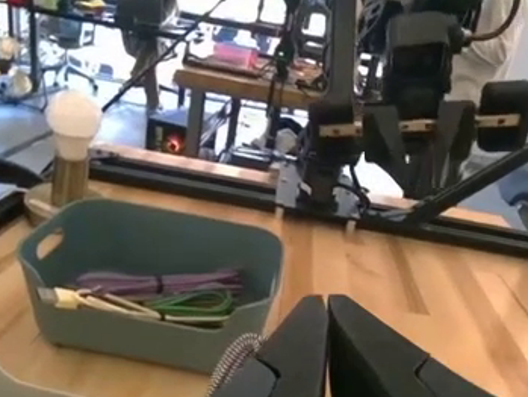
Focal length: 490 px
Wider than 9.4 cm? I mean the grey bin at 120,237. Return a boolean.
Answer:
True
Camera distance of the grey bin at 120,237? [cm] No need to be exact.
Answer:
Approximately 49 cm
